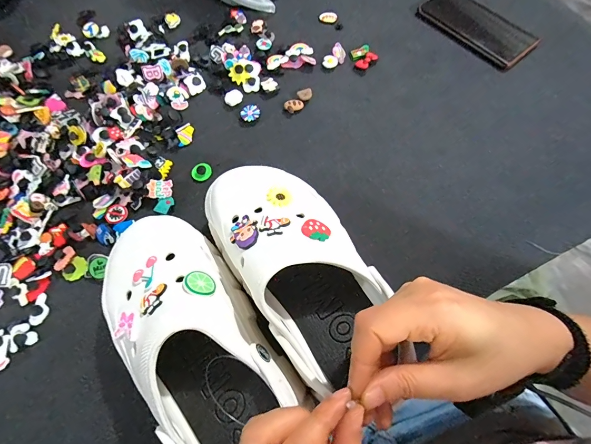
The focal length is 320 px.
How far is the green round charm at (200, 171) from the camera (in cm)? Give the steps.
Edges: (190, 172), (212, 172)
True span ≈ 2.7 cm
Apparent span = 212 − 190 = 22 px
Distance from the camera = focal length × true span / apparent span = 320 × 2.7 / 22 = 39.3 cm
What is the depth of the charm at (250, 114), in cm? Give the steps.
Edges: (239, 113), (260, 113)
True span ≈ 2.7 cm
Apparent span = 260 − 239 = 21 px
Distance from the camera = focal length × true span / apparent span = 320 × 2.7 / 21 = 41.1 cm
